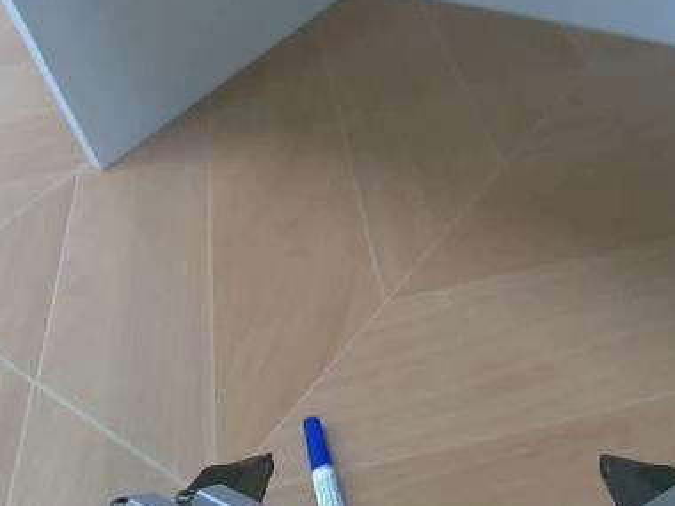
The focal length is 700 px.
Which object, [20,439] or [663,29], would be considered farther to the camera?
[663,29]

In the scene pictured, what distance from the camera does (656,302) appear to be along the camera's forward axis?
51.9 cm

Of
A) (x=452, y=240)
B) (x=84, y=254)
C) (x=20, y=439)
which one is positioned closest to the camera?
(x=20, y=439)

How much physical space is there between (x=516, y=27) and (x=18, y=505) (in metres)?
0.723

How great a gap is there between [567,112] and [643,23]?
0.549 feet

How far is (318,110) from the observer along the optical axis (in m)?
0.792

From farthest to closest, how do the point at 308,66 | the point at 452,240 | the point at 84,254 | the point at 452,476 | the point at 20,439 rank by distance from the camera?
the point at 308,66 → the point at 84,254 → the point at 452,240 → the point at 20,439 → the point at 452,476

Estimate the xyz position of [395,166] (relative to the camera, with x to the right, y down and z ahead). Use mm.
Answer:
(59, -86, 700)

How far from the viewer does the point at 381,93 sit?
797 mm

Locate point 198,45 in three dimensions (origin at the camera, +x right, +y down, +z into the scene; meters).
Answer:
(-0.156, -0.235, 0.826)

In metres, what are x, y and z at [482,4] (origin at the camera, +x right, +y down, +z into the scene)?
(0.186, -0.316, 0.894)

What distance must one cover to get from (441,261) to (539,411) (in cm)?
16.8

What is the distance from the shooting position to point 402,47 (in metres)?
0.858

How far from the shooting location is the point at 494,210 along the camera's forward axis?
0.627 m

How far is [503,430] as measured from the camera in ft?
1.527

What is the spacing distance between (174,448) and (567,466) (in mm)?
279

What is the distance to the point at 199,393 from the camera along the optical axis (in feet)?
1.770

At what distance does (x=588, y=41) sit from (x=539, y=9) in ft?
0.276

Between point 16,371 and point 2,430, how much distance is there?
0.189 feet

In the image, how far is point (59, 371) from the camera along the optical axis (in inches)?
22.93

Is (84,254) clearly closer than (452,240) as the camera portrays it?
No

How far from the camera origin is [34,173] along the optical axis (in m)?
0.803

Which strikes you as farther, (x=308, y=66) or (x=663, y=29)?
(x=308, y=66)
